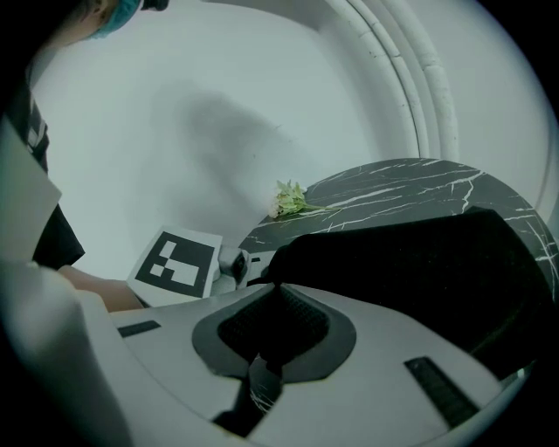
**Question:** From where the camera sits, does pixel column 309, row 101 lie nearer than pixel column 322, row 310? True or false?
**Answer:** false

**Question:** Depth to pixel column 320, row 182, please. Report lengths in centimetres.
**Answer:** 53.7 cm

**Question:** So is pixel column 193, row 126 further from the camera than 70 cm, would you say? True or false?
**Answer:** false

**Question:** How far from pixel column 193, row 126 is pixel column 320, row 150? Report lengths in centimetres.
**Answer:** 53.0 cm

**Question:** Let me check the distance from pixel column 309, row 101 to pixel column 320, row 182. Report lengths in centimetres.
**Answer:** 37.9 cm

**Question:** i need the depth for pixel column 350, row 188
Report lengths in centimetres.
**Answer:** 37.7 cm

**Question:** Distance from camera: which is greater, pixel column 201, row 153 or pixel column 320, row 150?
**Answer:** pixel column 320, row 150

